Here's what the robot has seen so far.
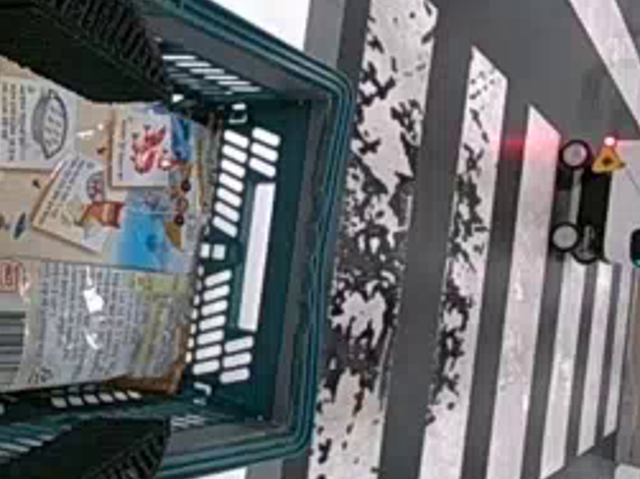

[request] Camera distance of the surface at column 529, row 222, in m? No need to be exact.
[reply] 3.0 m, roughly.
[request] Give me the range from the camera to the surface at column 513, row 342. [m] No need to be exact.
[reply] Depth: 3.0 m.
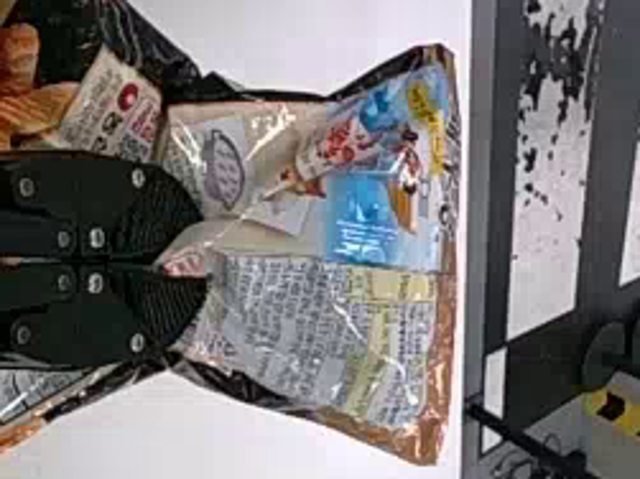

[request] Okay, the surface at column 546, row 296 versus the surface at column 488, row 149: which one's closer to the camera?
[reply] Closer: the surface at column 488, row 149
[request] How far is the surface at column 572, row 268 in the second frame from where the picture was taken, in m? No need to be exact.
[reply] Close to 2.0 m.
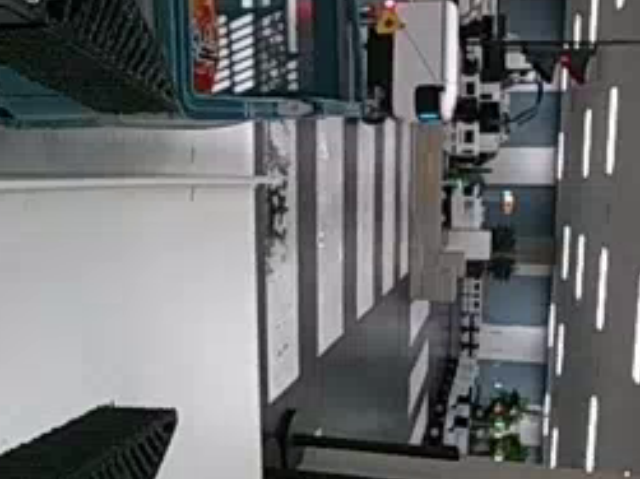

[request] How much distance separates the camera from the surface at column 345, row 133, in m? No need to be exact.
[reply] Maybe 3.8 m.
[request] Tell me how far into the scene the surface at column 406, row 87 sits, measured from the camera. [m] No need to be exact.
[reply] Its depth is about 3.6 m.
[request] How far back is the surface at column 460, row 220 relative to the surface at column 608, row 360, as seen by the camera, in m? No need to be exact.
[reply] Depth difference is 2.4 m.
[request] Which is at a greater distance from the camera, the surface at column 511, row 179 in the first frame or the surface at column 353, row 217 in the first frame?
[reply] The surface at column 511, row 179 in the first frame sits farther back.
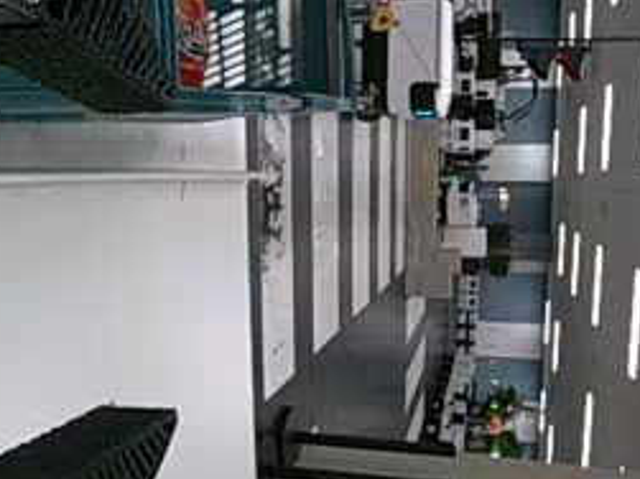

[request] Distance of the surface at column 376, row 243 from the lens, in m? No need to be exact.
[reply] That's 5.0 m.
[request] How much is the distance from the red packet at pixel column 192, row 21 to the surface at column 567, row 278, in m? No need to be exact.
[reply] Straight line: 11.5 m.
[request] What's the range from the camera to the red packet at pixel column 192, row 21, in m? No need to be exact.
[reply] Depth: 0.5 m.
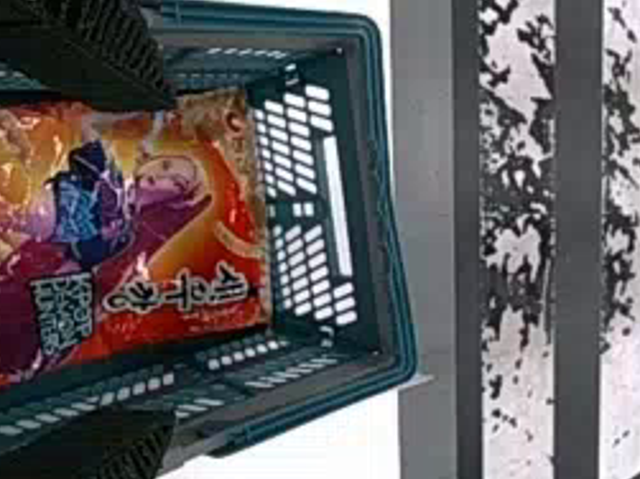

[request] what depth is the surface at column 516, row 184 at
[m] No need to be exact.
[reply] 1.8 m.
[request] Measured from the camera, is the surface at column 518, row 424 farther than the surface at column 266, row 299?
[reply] Yes
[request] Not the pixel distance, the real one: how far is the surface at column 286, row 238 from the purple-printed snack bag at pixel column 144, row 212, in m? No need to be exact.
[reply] It comes to 0.1 m.
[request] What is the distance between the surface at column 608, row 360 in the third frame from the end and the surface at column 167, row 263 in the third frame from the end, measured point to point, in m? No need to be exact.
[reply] Around 8.1 m.
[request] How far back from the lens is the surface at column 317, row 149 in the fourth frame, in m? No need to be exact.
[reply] It's 3.3 m away.
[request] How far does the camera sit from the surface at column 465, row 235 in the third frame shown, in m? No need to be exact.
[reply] Close to 10.8 m.
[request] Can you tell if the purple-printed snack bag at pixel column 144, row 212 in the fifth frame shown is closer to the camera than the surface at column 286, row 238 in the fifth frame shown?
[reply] Yes
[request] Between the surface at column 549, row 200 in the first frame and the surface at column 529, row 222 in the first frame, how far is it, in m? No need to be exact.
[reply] Somewhere around 0.4 m.
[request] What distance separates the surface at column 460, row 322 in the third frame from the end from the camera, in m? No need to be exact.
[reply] The surface at column 460, row 322 in the third frame from the end sits about 12.7 m away.
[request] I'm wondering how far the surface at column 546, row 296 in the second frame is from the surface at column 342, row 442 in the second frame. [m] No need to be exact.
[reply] ~1.7 m
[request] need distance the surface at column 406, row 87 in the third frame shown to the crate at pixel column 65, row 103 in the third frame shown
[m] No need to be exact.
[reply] 3.6 m
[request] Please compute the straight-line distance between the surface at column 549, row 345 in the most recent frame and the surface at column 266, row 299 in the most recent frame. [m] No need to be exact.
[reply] About 1.8 m.
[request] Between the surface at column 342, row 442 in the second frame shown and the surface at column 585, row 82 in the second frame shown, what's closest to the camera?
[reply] Going with the surface at column 342, row 442 in the second frame shown.
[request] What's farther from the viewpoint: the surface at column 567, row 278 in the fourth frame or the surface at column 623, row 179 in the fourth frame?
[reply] The surface at column 567, row 278 in the fourth frame is farther.
